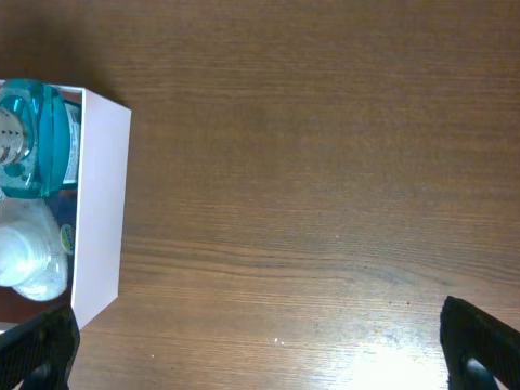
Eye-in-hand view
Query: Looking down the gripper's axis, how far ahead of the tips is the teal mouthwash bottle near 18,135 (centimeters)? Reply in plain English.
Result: The forward offset of the teal mouthwash bottle near 18,135 from the gripper's fingertips along the gripper's pointing direction is 12.9 centimeters.
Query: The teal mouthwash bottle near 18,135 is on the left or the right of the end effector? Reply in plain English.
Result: With the gripper as reference, the teal mouthwash bottle near 18,135 sits to the left.
